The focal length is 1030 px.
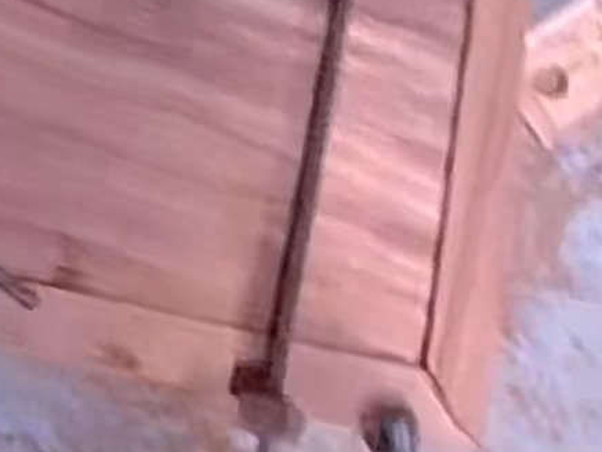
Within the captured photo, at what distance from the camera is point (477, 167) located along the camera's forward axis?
609mm

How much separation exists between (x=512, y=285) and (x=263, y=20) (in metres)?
0.849

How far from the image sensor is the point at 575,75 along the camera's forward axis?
4.040 feet

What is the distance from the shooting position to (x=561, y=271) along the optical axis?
4.605 feet

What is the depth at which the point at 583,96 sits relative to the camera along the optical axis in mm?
1243

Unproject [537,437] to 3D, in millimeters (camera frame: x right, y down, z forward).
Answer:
(278, 248, 1317)

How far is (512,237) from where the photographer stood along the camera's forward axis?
139.1cm

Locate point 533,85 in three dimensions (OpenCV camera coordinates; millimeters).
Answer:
(264, -165, 1218)

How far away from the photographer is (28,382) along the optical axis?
1.248 m

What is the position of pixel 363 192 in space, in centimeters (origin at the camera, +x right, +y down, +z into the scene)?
(3.5, -2.0, 60.3)

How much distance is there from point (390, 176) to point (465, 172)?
0.141 feet

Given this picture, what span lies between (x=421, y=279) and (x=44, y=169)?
0.725ft

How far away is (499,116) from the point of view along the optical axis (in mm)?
617

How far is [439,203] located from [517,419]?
78.0cm

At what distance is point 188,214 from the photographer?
582mm

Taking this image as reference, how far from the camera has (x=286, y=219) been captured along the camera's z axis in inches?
22.76

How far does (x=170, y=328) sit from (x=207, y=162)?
96mm
